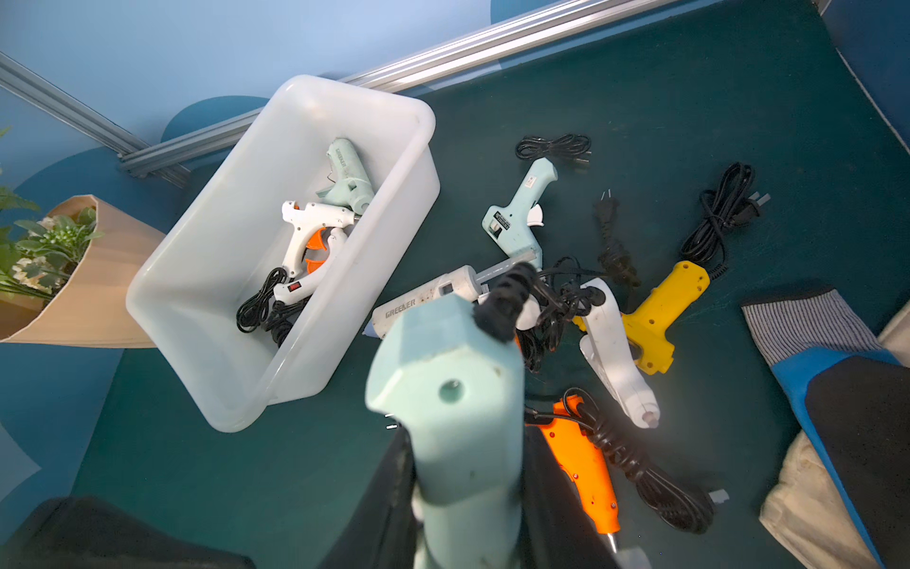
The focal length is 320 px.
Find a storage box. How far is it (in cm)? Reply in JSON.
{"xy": [210, 265], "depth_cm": 49.1}
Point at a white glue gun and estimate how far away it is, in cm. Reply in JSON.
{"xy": [605, 344], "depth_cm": 27.9}
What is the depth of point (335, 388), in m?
0.425
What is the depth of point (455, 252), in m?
0.443
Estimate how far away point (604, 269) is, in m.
0.369
